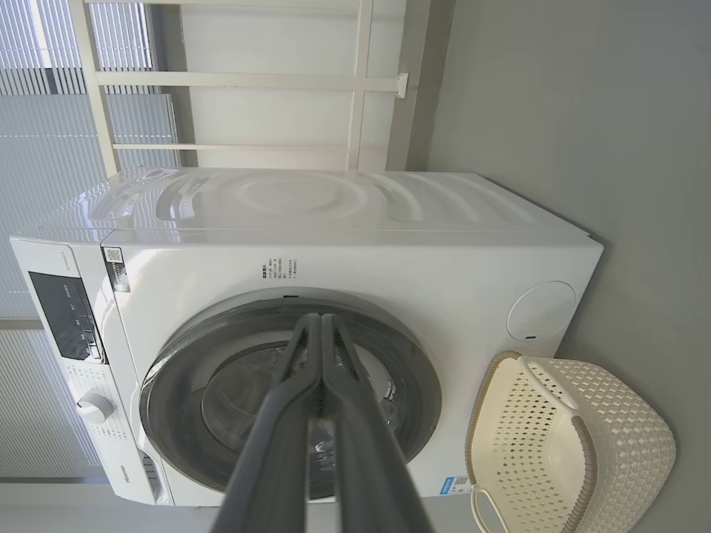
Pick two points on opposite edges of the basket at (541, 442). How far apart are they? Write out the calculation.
True size ≈ 29.0 cm
Edge pixels: (466, 442), (674, 442)
Size in the image = 674 − 466 = 208 px
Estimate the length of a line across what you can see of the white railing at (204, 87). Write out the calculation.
True size ≈ 91.0 cm
Edge pixels: (87, 87), (406, 87)
Size in the image = 406 − 87 = 319 px
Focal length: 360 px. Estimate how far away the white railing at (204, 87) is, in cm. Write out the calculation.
Distance from the camera = focal length × true size / size in the image = 360 × 91.0 / 319 = 102.7 cm
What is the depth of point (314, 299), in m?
0.454
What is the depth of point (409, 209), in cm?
56.1
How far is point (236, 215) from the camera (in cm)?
52.7
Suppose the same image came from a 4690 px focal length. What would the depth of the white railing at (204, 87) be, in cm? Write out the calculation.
Distance from the camera = focal length × true size / size in the image = 4690 × 91.0 / 319 = 1337.9 cm
